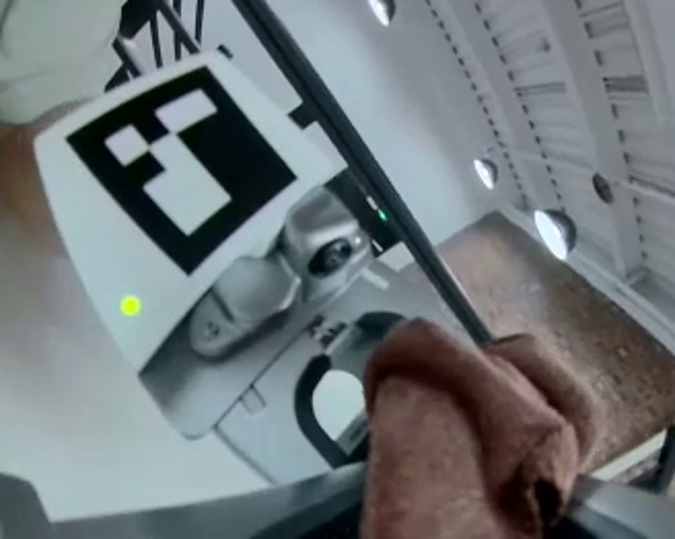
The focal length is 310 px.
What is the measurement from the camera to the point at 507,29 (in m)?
2.88

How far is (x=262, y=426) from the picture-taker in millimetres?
110

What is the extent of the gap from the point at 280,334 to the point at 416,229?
94.1 cm

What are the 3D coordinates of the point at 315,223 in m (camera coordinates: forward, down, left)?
(0.116, -0.017, 0.008)

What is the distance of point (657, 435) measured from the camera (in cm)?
126.6

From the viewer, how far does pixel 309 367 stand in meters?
0.12

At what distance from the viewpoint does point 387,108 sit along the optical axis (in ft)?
17.32

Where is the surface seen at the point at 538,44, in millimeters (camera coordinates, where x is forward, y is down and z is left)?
(2475, -2479, -1842)

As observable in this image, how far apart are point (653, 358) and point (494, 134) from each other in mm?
4893

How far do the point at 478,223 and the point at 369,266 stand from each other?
22.145 feet

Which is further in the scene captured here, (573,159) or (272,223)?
(573,159)

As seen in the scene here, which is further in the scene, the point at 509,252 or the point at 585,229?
the point at 509,252

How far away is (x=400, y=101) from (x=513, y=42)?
97.39 inches

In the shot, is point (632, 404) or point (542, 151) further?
point (542, 151)

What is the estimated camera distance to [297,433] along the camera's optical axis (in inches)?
4.33

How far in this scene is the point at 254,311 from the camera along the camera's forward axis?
11.1 cm

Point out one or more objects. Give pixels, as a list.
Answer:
- cloth [451, 498]

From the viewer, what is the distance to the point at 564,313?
2.93 m
